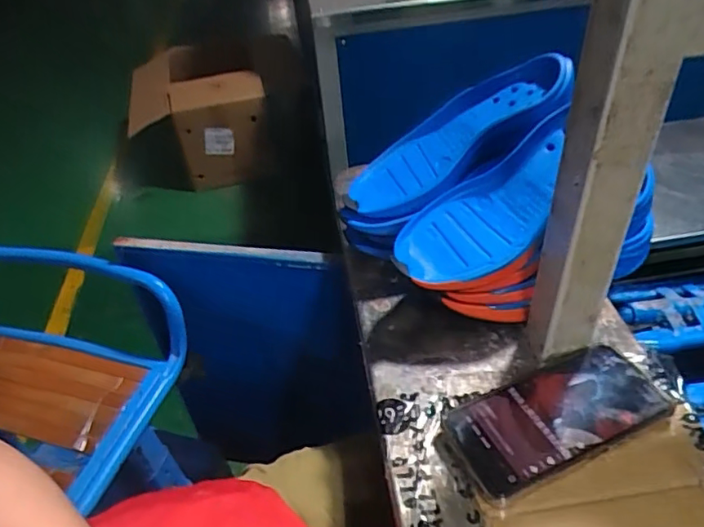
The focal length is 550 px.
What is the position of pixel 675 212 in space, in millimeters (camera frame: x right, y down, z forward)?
(363, -57, 619)

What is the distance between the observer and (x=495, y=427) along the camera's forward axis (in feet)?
1.356

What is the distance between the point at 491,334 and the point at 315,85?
1841 millimetres

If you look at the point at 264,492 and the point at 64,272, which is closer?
the point at 264,492

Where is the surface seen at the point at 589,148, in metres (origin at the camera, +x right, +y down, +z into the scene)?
(0.145, -0.070, 0.338)

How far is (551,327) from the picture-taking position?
0.449 m

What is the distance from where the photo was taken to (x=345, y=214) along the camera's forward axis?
553 millimetres

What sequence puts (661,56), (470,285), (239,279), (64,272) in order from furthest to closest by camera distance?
(64,272) → (239,279) → (470,285) → (661,56)

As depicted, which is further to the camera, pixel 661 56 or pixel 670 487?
pixel 670 487

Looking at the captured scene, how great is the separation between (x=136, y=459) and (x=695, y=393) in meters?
0.647

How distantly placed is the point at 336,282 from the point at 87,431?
377 millimetres

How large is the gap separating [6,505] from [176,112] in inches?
79.25

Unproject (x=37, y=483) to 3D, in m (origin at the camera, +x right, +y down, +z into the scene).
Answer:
(-0.186, 0.130, 0.327)

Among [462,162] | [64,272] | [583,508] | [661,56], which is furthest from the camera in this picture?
[64,272]

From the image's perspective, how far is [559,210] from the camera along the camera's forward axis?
0.406 m

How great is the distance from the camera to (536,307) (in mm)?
481

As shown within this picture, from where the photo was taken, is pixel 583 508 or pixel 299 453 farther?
pixel 299 453

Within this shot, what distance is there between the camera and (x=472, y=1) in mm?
1296

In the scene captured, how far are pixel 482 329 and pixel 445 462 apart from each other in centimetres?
14.1

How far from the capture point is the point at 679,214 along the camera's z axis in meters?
0.618

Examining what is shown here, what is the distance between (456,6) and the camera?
1.307m

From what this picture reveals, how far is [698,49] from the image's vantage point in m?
0.298

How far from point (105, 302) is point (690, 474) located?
5.373 feet
